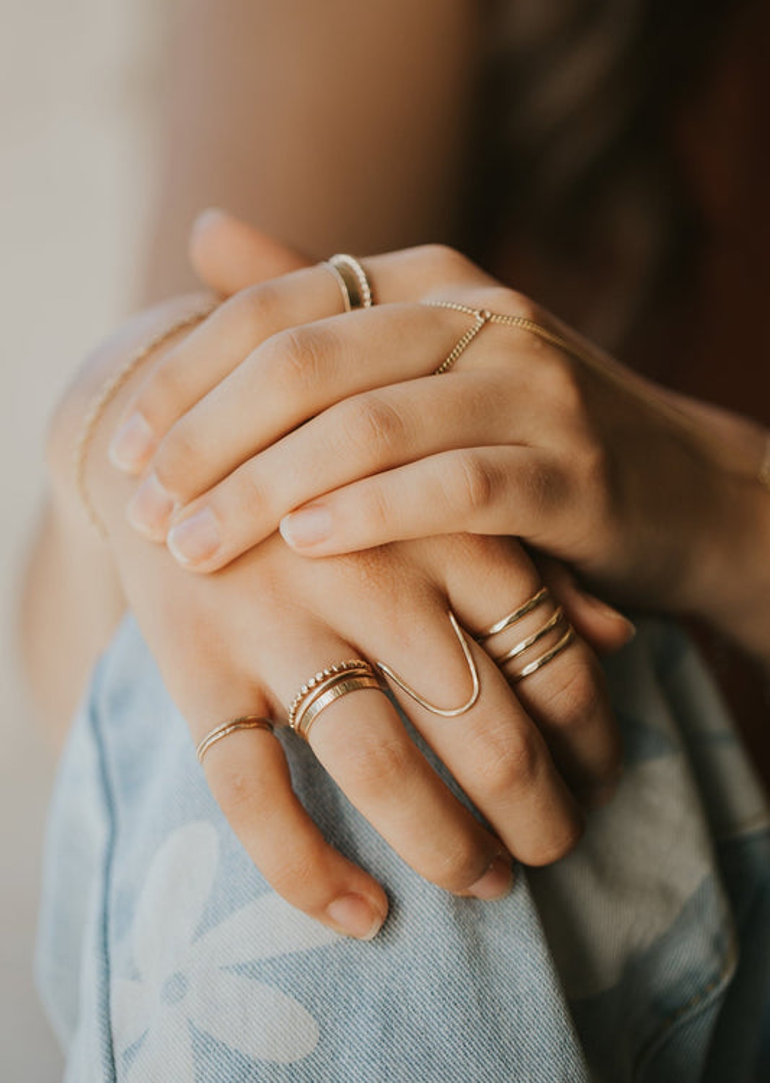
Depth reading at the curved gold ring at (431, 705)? About 29.4 cm
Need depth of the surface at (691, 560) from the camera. About 36.0 cm
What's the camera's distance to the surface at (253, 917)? About 28.1 cm
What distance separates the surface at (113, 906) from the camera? About 30.2 cm
